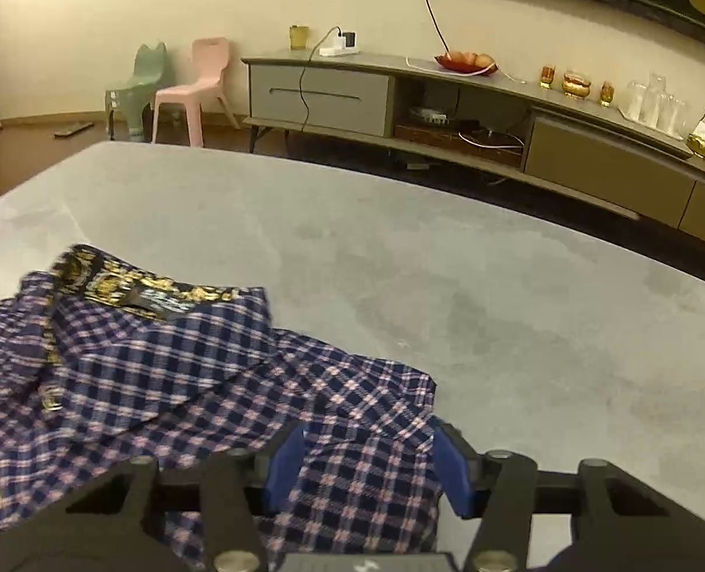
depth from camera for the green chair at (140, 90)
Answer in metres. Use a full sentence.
From the lens, the green chair at (140, 90) is about 2.00m away.

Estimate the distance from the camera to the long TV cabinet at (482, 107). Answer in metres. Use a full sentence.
The estimated depth of the long TV cabinet at (482, 107) from the camera is 1.51m.

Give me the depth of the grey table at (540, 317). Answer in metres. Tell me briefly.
The depth of the grey table at (540, 317) is 0.30m.

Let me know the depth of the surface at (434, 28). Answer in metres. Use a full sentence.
From where the picture was taken, the surface at (434, 28) is about 1.52m away.

